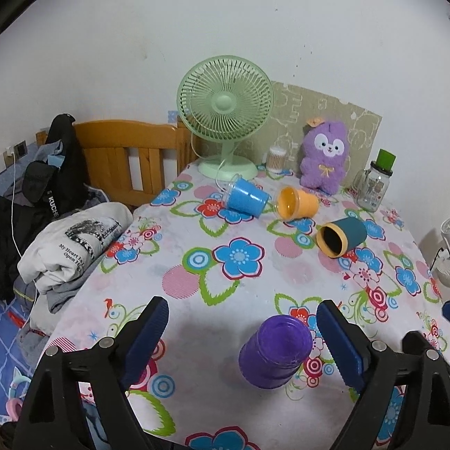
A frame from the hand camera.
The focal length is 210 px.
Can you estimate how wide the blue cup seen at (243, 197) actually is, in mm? ~82 millimeters
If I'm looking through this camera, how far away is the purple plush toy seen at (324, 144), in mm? ~524 millimeters
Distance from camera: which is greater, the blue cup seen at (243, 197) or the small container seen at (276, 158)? The small container
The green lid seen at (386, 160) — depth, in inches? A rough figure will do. ~18 inches
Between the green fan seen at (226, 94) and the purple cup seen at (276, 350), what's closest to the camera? The purple cup
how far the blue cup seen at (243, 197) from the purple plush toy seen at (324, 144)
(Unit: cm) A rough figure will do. ~32 centimeters
